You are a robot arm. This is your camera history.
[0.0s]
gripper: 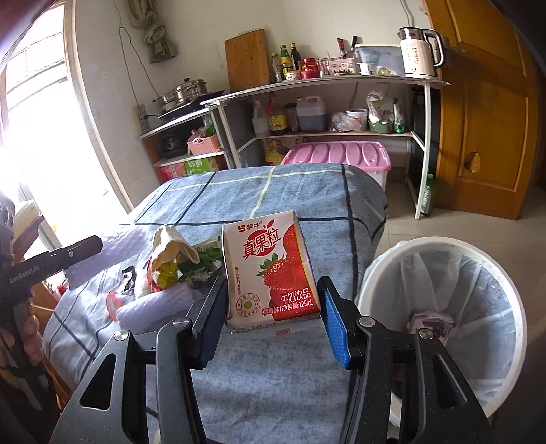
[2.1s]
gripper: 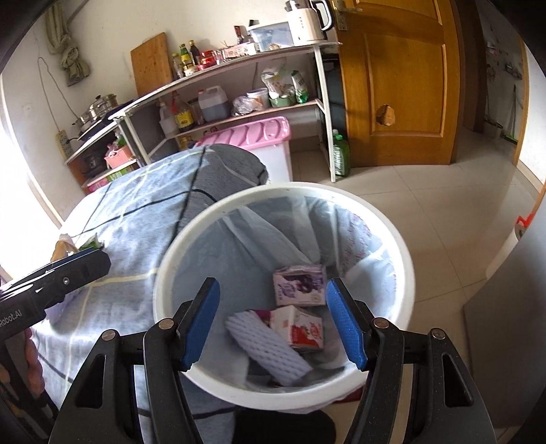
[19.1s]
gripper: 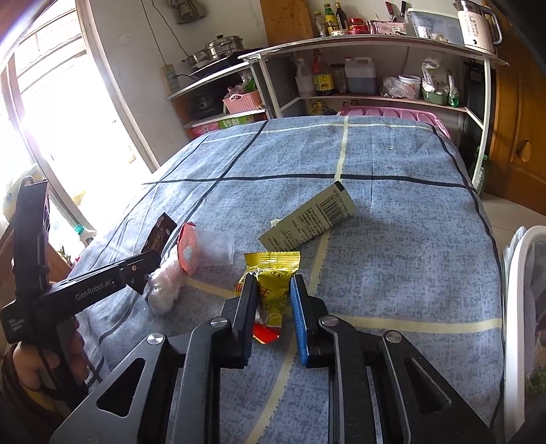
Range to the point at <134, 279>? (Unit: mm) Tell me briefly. About 166mm from the camera.
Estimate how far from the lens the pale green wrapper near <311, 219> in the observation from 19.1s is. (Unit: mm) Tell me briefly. Maybe 169mm.
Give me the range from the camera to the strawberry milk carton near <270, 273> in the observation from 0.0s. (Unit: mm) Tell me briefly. Depth: 117mm.
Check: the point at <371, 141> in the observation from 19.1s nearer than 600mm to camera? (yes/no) yes
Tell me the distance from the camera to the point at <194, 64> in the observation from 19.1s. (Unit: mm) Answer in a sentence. Its depth is about 1076mm.
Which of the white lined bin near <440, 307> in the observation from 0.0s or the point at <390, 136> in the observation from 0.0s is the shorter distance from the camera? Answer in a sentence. The closer one is the white lined bin near <440, 307> in the observation from 0.0s.
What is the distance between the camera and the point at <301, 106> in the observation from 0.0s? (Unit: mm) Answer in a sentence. The camera is 1071mm from the point at <301, 106> in the observation from 0.0s.
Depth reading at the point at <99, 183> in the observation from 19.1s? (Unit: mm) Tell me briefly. Approximately 2125mm.
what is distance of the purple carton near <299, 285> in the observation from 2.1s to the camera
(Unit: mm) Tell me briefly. Approximately 284mm.
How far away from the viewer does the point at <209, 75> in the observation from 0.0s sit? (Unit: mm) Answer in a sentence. It's about 1213mm away.
